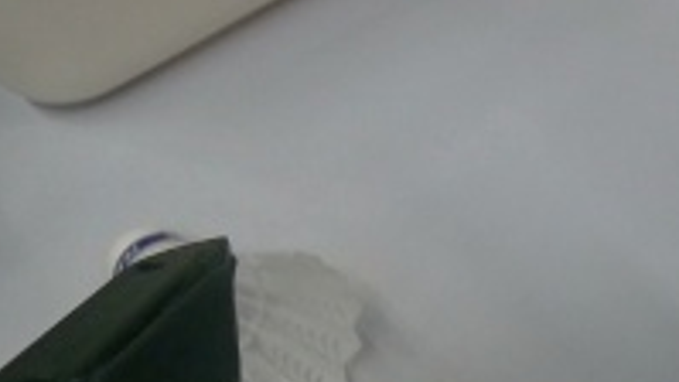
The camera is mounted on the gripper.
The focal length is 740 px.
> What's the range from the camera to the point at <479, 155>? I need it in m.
0.262 m
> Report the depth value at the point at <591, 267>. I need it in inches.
8.8 in
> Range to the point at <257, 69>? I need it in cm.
31.1 cm
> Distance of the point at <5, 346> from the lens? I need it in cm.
25.0 cm
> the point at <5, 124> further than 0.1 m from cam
yep
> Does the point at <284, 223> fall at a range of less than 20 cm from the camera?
nope
